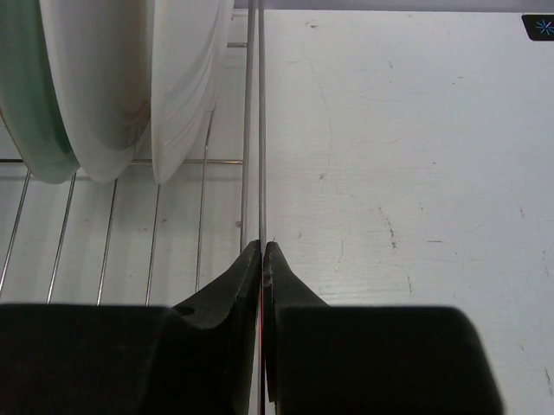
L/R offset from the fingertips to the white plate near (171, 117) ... Left: 4.0 cm
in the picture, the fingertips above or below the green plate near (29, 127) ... Below
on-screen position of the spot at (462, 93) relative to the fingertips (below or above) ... Above
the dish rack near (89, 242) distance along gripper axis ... 5.3 cm
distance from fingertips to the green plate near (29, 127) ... 11.6 cm
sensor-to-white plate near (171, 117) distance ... 14.8 cm
